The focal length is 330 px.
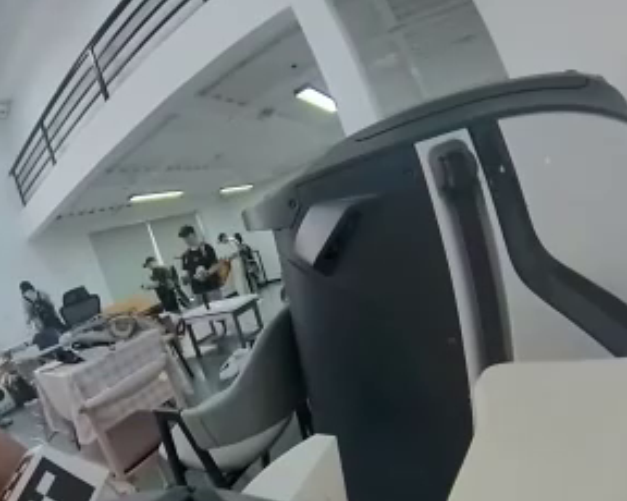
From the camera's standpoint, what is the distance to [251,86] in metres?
3.42

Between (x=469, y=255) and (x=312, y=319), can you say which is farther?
(x=312, y=319)

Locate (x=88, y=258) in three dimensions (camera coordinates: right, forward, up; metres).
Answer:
(-3.691, 4.649, 0.036)

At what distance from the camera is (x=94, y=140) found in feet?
9.99

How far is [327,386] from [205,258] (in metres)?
3.51

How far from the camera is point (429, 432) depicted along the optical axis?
20.09 inches

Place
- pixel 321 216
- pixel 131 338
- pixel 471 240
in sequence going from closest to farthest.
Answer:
pixel 471 240 → pixel 321 216 → pixel 131 338

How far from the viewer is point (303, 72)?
3.53 meters

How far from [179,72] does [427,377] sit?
2927 millimetres

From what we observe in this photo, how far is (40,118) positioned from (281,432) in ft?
15.91

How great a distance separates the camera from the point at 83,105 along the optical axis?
3.22 metres

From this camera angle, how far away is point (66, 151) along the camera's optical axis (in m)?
3.26

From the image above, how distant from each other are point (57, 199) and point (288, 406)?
14.413ft

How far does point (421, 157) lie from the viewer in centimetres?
48.5

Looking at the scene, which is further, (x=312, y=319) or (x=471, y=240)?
(x=312, y=319)

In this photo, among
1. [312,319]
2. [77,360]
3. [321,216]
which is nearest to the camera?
[321,216]

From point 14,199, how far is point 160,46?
11.860 feet

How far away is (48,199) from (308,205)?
469.8 cm

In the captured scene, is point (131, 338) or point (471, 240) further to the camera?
point (131, 338)

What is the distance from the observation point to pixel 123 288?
4.82 metres

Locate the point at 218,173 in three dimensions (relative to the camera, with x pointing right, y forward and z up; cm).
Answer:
(-146.4, 527.4, 129.8)

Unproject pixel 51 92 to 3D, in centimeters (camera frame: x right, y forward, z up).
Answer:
(-306.9, 326.4, 226.3)

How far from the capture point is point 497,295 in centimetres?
46.6
